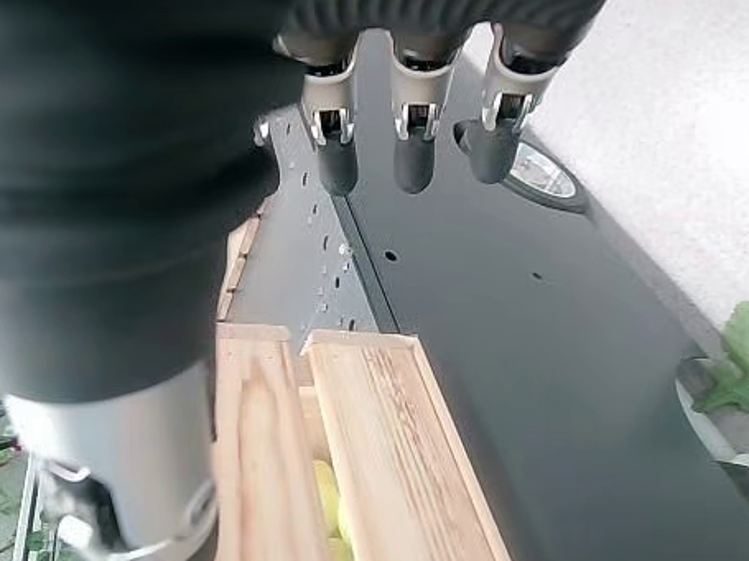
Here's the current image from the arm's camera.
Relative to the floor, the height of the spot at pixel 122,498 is 21.4 inches.
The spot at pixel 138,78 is 21.5 inches above the floor.
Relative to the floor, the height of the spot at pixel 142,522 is 21.2 inches.
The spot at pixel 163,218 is 21.3 inches above the floor.
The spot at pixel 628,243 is 0.0 inches above the floor.
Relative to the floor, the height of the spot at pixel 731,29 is 0.0 inches.
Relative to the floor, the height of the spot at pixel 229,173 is 21.1 inches.
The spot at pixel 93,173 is 21.6 inches above the floor.
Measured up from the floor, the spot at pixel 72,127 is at 21.7 inches.
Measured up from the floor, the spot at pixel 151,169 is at 21.4 inches.
